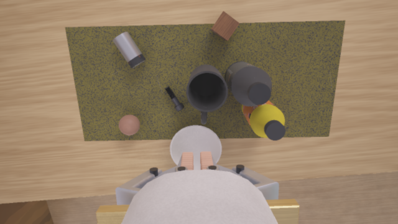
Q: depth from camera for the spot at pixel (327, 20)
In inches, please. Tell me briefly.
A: The spot at pixel (327, 20) lies at roughly 17.9 in from the camera.
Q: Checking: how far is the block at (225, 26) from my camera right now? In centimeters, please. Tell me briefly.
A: Seen from the camera, the block at (225, 26) lies at a depth of 42.5 cm.
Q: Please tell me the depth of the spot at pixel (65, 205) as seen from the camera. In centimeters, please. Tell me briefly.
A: The distance between the lens and the spot at pixel (65, 205) is 136.2 cm.
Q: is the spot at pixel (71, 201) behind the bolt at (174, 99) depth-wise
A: yes
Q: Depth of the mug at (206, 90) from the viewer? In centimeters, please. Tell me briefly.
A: The mug at (206, 90) is at a depth of 49.2 cm.
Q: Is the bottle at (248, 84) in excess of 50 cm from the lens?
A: no
